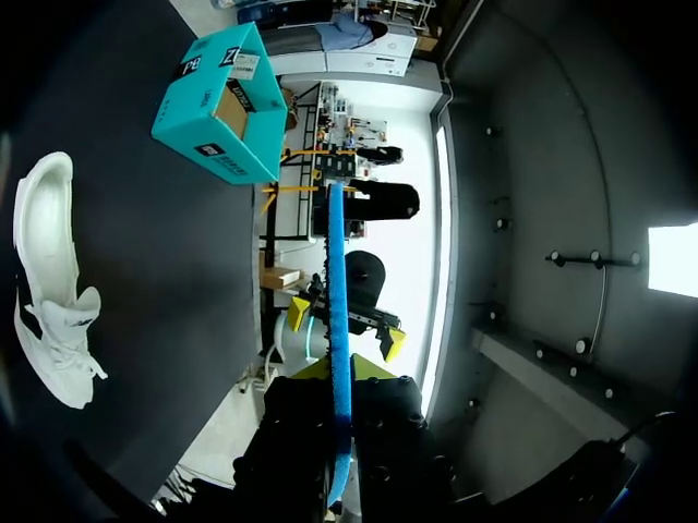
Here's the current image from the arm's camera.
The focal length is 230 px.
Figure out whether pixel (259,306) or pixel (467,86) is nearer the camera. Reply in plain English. Pixel (259,306) is the nearer one.
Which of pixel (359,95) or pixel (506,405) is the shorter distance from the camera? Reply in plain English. Pretty sure it's pixel (506,405).
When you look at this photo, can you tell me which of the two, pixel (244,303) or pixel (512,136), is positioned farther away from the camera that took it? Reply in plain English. I'd go with pixel (512,136).
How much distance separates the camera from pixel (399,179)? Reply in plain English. About 10.4 ft.
